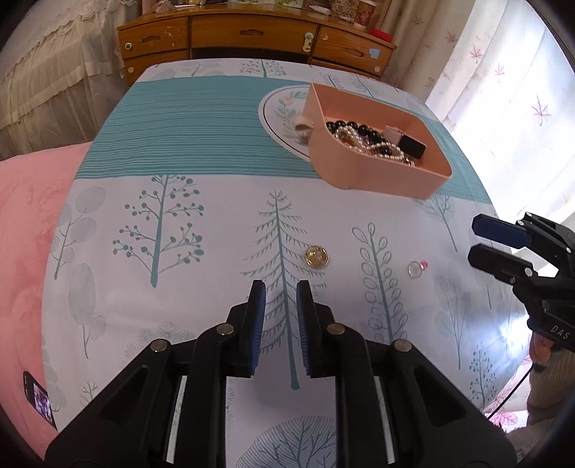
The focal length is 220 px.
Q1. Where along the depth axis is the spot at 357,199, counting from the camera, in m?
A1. About 0.212 m from the camera.

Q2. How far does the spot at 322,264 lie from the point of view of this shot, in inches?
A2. 6.7 in from the camera.

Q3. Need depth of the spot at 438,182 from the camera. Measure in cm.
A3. Close to 20.3 cm.

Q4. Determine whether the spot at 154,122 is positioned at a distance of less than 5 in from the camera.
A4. No.

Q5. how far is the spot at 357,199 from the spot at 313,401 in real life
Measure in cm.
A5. It's about 18.5 cm.

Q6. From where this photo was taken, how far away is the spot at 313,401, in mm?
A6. About 121 mm from the camera.

